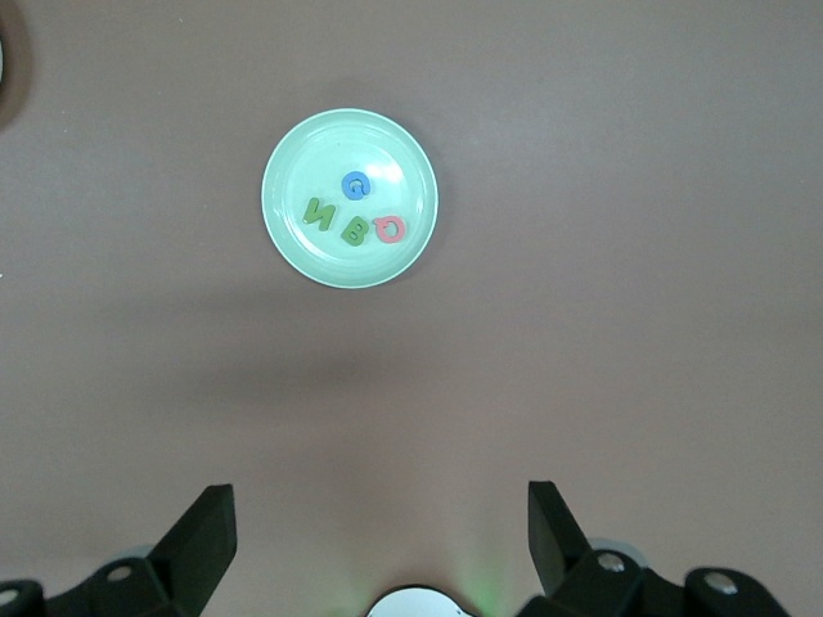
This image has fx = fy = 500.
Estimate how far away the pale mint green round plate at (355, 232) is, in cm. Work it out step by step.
Physical size: about 19.8 cm
Edges: (350, 109), (350, 288)
Apparent size = 288 - 109 = 179 px
Distance from the camera = focal length * physical size / apparent size = 500 * 19.8 / 179 = 55.3 cm
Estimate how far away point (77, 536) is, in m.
0.68
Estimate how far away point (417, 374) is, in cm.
62.7
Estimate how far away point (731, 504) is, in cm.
66.8
